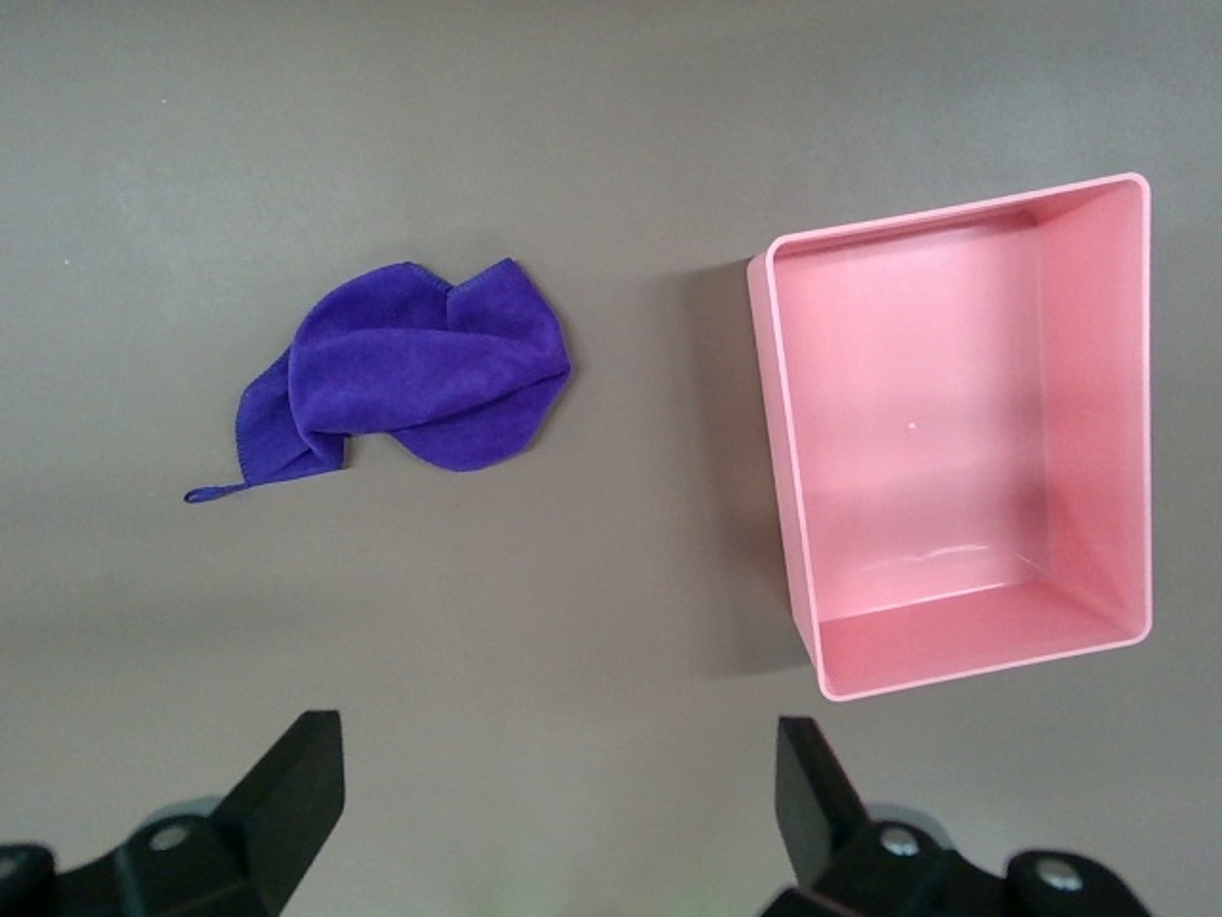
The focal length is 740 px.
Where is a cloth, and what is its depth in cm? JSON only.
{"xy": [455, 371], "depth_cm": 52.0}
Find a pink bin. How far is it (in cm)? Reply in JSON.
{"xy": [957, 352], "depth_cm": 56.8}
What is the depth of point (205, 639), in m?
0.59
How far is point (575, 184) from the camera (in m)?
0.53
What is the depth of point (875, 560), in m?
0.60
